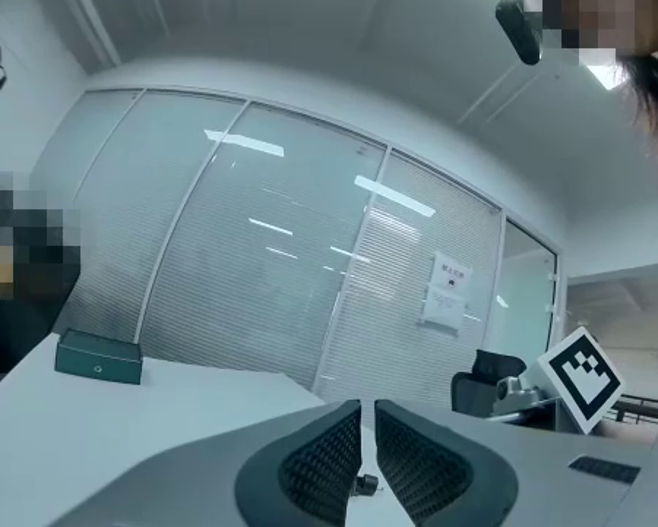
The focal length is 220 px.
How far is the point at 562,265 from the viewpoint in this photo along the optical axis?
153.3 centimetres

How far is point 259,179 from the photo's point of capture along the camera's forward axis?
134.6 centimetres

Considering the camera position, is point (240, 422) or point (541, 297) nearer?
point (240, 422)

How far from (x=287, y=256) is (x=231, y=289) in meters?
0.353

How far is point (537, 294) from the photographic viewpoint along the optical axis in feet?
4.806

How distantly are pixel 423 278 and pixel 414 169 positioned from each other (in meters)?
0.815

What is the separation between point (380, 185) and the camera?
142.8 centimetres

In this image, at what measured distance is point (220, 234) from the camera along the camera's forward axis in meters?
1.246

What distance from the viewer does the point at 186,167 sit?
1317 mm

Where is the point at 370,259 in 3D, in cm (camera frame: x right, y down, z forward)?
(24.7, -2.5, 130.5)

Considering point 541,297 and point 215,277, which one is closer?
point 215,277

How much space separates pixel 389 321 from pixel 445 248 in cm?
64.7

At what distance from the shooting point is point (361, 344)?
1.186 m

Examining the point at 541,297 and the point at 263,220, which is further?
the point at 541,297

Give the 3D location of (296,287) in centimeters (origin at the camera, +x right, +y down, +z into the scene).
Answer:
(-18.4, 13.2, 122.7)

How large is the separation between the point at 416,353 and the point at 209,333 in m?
1.203

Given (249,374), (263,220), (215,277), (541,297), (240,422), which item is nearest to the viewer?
(240,422)

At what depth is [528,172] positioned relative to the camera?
1712mm

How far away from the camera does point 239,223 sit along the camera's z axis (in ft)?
4.173

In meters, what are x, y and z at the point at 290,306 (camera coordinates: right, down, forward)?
(-0.215, 0.233, 1.200)

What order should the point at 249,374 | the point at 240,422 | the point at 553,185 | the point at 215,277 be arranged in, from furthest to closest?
the point at 553,185, the point at 215,277, the point at 249,374, the point at 240,422

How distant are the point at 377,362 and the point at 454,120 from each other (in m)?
2.140

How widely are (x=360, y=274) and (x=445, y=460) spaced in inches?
48.76
